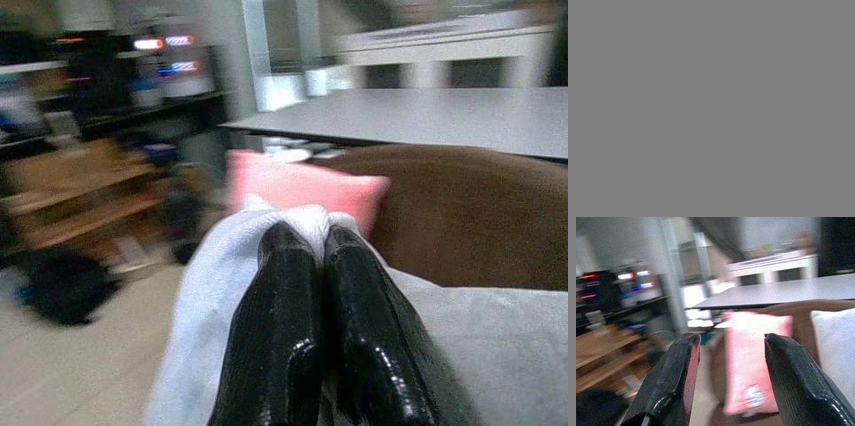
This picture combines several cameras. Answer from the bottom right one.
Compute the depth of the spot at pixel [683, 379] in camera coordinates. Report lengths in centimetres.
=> 6.0 centimetres
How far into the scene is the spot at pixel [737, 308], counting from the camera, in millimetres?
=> 1042 millimetres
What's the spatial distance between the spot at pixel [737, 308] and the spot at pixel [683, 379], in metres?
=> 0.996 metres
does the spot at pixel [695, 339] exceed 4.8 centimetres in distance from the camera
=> Yes
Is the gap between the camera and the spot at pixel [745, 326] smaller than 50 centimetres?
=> No
